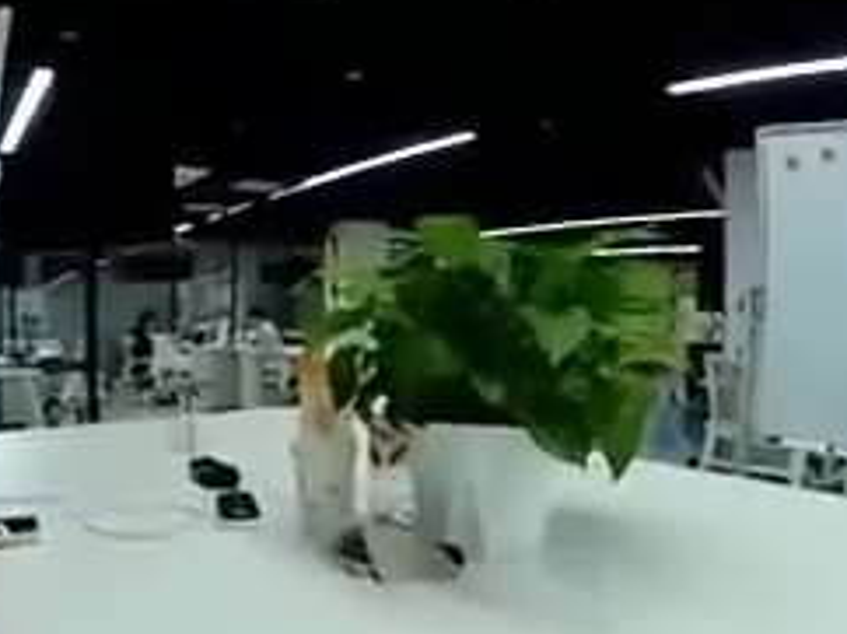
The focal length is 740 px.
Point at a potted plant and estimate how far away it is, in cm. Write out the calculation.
Location: (516, 355)
Edges: (426, 223), (583, 459)
Size in the image = √((583 − 426)² + (459 − 223)²) = 283 px
Physical size ≈ 26.4 cm
Depth = focal length × physical size / size in the image = 740 × 26.4 / 283 = 69.0 cm
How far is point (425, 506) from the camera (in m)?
0.743
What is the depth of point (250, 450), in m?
1.294
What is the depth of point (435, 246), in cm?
67.7
